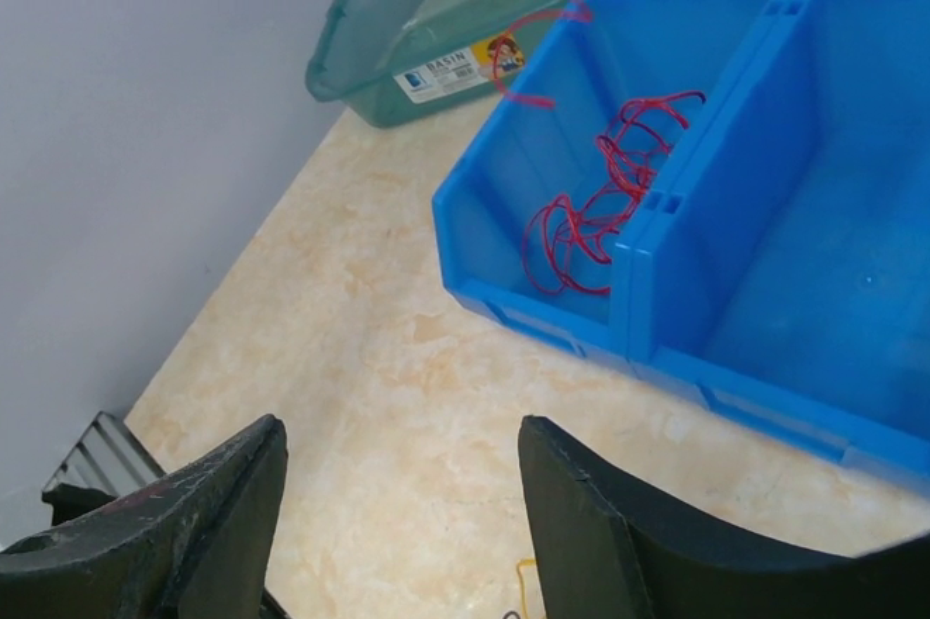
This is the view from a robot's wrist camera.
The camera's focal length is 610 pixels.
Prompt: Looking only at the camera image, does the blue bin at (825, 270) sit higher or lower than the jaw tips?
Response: higher

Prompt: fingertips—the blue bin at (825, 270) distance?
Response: 12.9 inches

